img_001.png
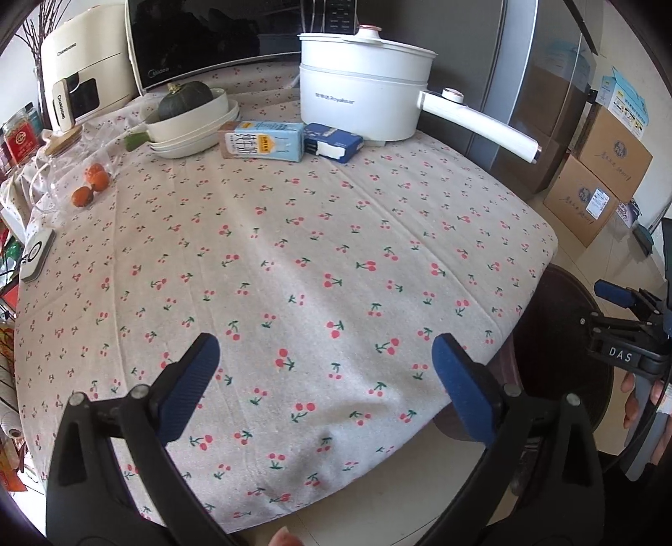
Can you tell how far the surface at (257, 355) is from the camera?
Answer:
17.8 cm
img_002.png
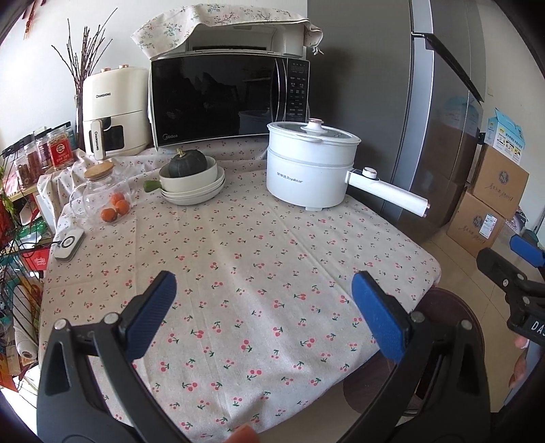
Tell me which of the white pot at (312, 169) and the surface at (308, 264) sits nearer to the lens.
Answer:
the surface at (308, 264)
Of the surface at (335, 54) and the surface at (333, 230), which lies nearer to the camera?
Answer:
the surface at (333, 230)
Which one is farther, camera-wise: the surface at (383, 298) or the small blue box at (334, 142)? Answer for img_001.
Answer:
the small blue box at (334, 142)
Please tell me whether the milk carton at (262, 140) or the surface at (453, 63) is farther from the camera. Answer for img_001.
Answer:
the surface at (453, 63)
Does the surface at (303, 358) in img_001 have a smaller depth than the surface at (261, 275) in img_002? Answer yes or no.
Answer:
yes
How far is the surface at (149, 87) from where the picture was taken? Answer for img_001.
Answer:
30.2 cm
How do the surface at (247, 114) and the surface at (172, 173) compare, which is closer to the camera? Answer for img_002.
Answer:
the surface at (172, 173)
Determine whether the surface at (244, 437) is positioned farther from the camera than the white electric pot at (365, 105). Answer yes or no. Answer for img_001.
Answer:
no
